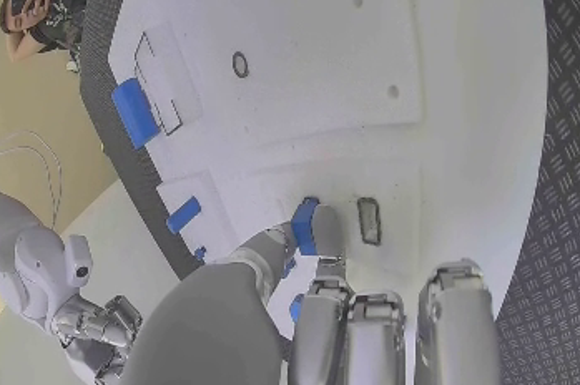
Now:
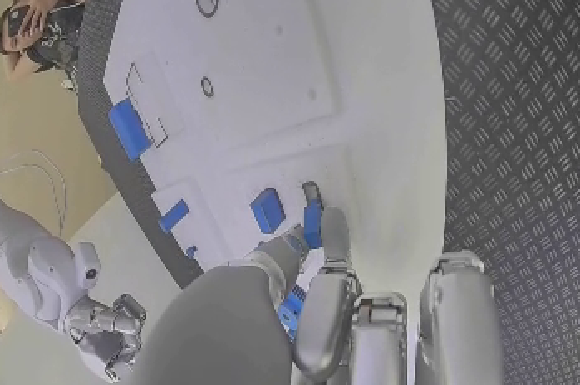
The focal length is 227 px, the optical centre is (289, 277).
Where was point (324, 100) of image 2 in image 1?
[409, 103]
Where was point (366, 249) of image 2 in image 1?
[420, 279]
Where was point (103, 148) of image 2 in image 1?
[105, 134]
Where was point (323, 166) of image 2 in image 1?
[392, 183]
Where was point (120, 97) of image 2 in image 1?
[126, 75]
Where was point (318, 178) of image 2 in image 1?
[381, 195]
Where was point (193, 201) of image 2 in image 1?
[207, 200]
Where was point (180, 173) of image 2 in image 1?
[192, 167]
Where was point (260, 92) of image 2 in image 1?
[317, 77]
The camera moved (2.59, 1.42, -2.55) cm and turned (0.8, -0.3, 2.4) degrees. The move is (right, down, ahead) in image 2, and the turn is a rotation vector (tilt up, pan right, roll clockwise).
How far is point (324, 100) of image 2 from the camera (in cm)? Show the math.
Match in image 1: (409, 103)
Lens distortion: too large to triangulate
Depth by eye ≈ 9.4 cm
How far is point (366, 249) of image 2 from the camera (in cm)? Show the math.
Match in image 1: (420, 279)
Lens distortion: too large to triangulate
Depth by eye ≈ 14.3 cm
